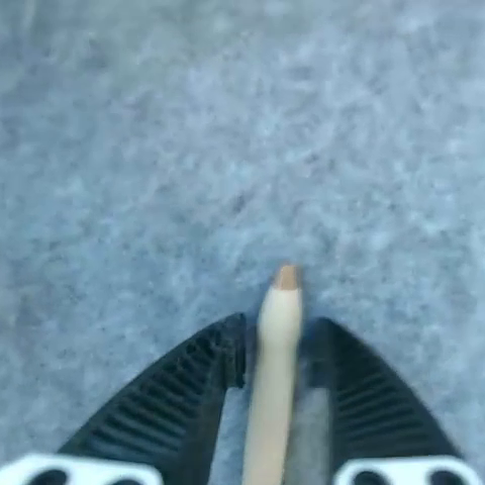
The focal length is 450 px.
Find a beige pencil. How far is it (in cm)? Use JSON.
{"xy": [281, 312], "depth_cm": 10.9}
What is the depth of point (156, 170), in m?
0.120
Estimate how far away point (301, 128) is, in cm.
11.0
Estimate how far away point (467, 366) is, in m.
0.114
